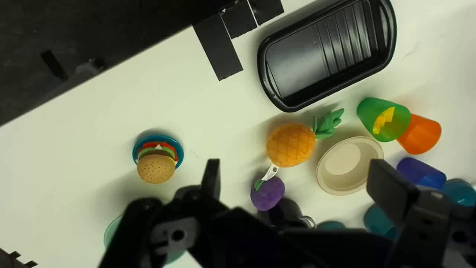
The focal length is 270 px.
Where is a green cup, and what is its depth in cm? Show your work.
Location: (372, 106)
Opposite edges: (375, 139), (388, 101)
Size in pixels = √((388 - 375)² + (139 - 101)²) = 40 px
True size ≈ 7.6 cm
Depth = focal length · true size / size in pixels = 270 · 7.6 / 40 = 51.3 cm
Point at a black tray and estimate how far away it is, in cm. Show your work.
Location: (329, 50)
Opposite edges: (261, 83), (394, 19)
Size in pixels = √((394 - 261)² + (83 - 19)²) = 148 px
True size ≈ 25.9 cm
Depth = focal length · true size / size in pixels = 270 · 25.9 / 148 = 47.2 cm
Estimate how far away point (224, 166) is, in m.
0.609
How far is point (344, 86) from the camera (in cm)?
52.2
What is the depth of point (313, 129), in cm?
54.7
